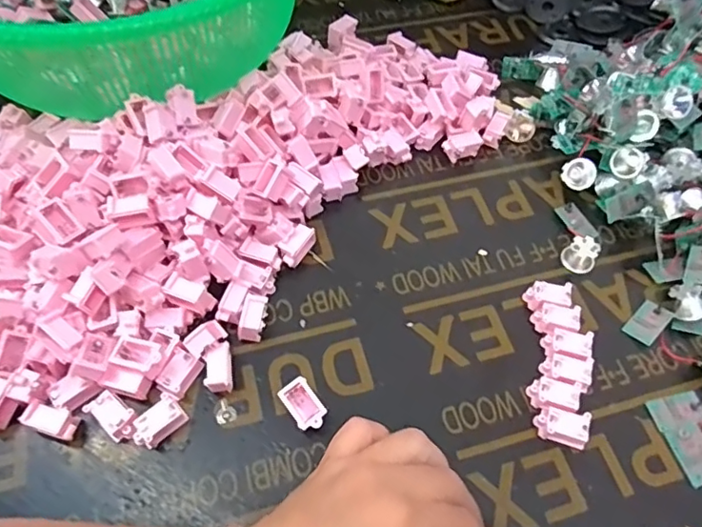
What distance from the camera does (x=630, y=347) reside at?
371 mm

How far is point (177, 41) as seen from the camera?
0.46 m

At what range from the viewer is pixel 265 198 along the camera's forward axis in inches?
15.00

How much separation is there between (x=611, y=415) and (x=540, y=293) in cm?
8.6

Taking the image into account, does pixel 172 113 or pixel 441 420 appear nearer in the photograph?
pixel 441 420

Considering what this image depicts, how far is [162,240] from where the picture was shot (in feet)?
1.20

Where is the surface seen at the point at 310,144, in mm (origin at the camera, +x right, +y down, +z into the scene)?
(-30, -88, 416)

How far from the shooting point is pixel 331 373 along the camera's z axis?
0.35 m

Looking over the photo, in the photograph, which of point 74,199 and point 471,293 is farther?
point 471,293

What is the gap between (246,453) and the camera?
1.071 ft

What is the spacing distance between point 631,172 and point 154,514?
0.39 metres

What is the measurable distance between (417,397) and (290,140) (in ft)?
0.66

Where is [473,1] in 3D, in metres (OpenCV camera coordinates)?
(0.124, -0.264, 0.563)

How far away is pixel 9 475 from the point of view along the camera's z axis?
31.6 cm

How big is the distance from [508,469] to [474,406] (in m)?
0.04

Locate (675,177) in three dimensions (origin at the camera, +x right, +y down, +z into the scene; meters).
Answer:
(0.236, -0.062, 0.406)

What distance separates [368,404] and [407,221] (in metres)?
0.14

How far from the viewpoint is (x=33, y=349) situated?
329mm

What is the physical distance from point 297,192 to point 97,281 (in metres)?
0.14

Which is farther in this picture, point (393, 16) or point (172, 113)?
point (393, 16)

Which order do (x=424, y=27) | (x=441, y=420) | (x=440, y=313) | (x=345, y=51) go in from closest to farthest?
(x=441, y=420) → (x=440, y=313) → (x=345, y=51) → (x=424, y=27)

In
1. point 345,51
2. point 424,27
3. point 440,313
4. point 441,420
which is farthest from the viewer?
point 424,27

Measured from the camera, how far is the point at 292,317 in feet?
1.22
